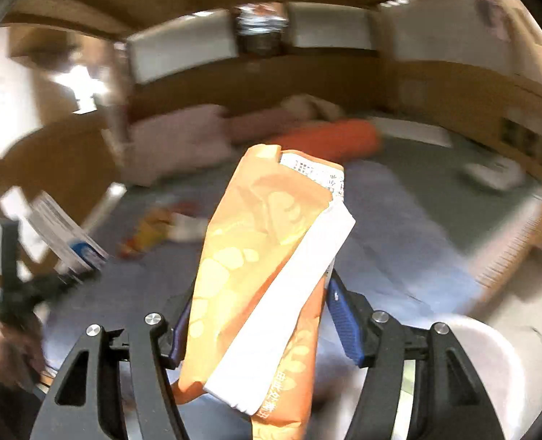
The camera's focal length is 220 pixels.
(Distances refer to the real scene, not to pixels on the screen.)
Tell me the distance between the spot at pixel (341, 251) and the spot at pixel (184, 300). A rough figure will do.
It's about 37 centimetres.
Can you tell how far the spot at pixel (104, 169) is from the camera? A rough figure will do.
84 centimetres from the camera.
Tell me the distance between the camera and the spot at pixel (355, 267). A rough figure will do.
The depth is 37 centimetres.
